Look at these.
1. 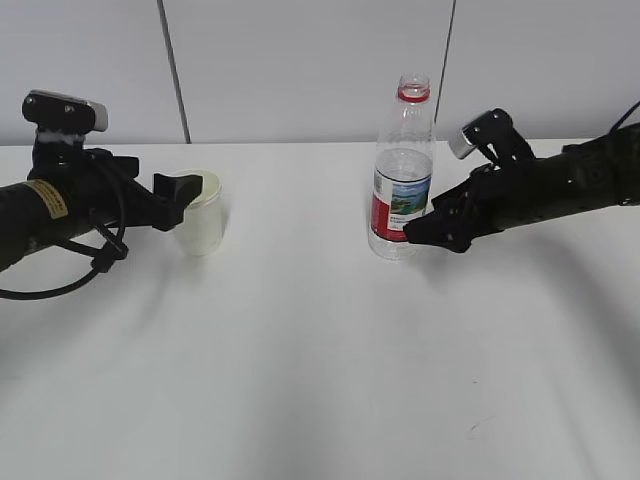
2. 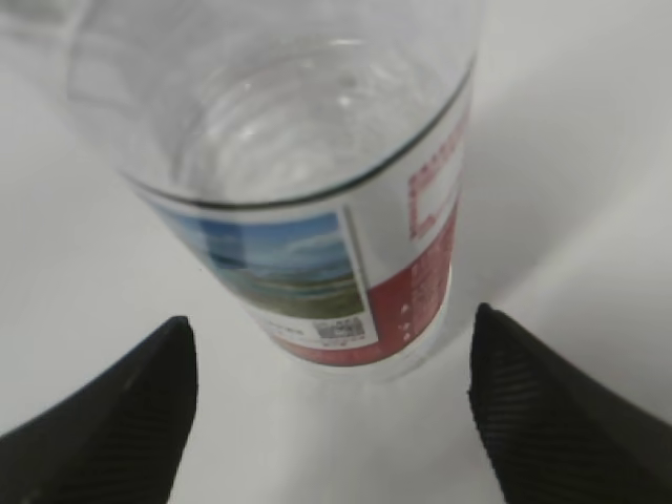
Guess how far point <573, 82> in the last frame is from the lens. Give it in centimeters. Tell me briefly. About 21.3 centimetres.
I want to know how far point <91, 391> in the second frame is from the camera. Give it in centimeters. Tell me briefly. 8.3 centimetres, roughly.
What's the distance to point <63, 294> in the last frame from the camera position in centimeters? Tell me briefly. Estimated at 20.1 centimetres.
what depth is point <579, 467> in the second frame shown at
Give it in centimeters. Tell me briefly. Approximately 7.7 centimetres.
